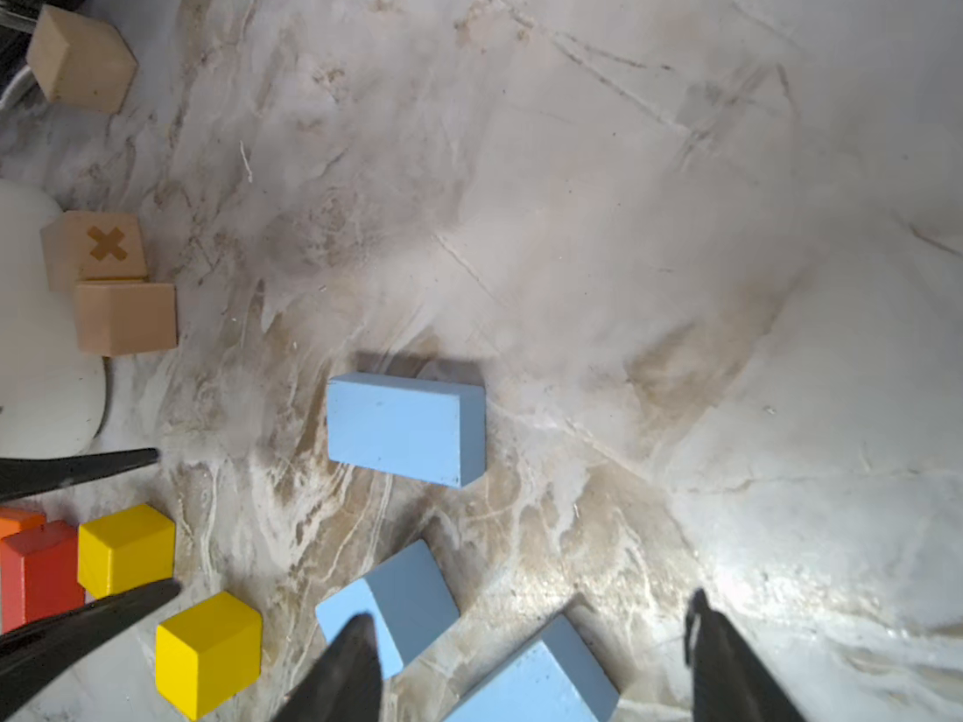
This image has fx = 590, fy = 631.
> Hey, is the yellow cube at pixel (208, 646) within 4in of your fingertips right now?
No.
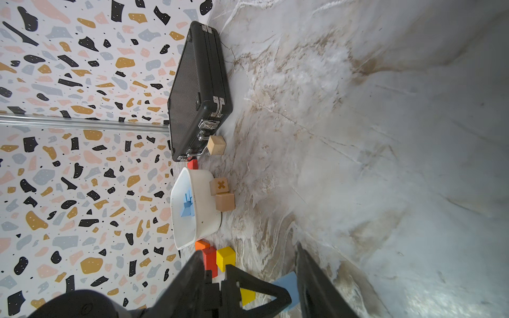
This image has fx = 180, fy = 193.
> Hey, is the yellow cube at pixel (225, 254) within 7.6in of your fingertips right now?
No.
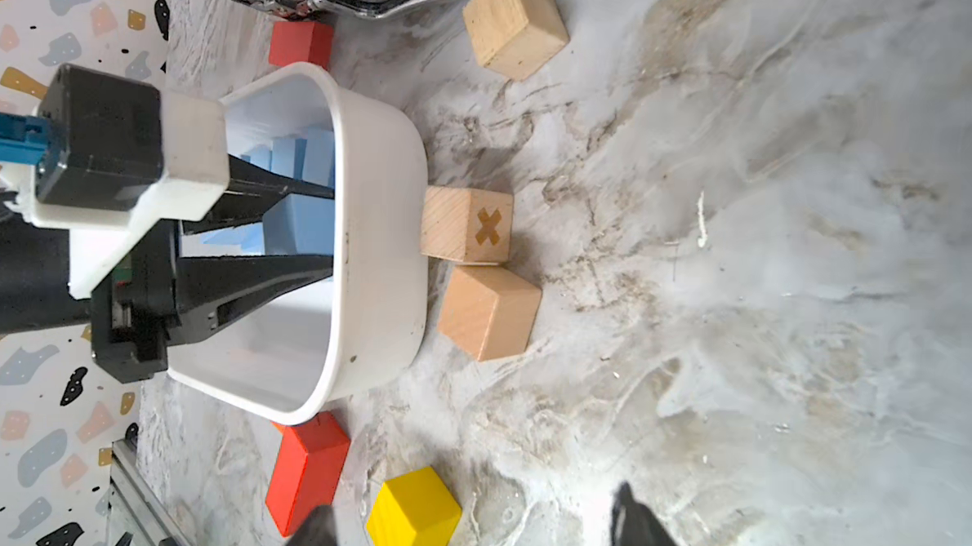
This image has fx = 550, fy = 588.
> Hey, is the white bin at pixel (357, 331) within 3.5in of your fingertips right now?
No.
